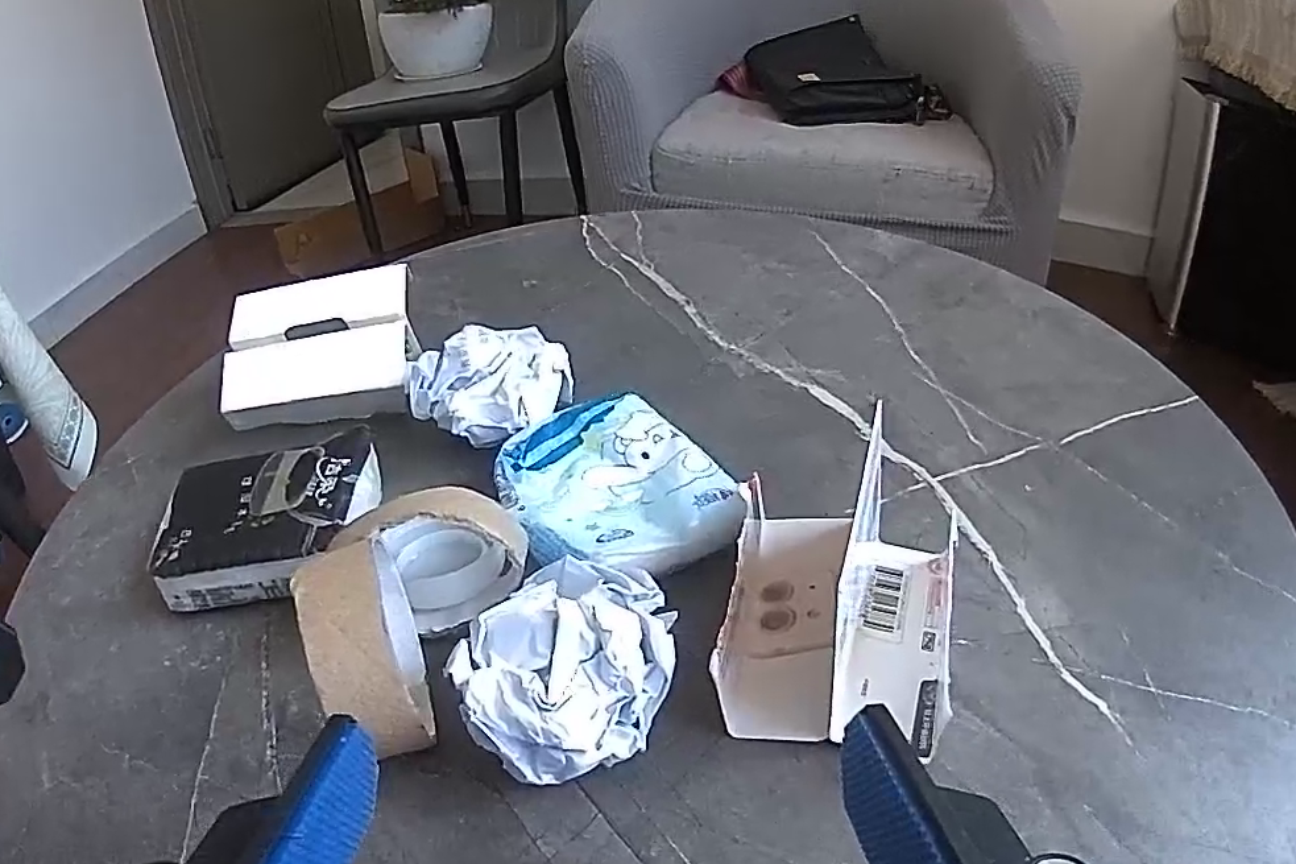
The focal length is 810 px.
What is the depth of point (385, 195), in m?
1.824
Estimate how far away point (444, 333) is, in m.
0.366
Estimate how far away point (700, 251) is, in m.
0.406
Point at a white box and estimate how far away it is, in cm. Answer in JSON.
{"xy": [326, 350], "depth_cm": 29.6}
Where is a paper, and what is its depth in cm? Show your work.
Position in the image: (559, 677)
Edge pixels: (465, 723), (674, 619)
Span in the image = √((674 − 465)² + (723 − 619)²) = 233 px
True span ≈ 5.4 cm
Distance = focal length × true span / span in the image = 810 × 5.4 / 233 = 18.8 cm
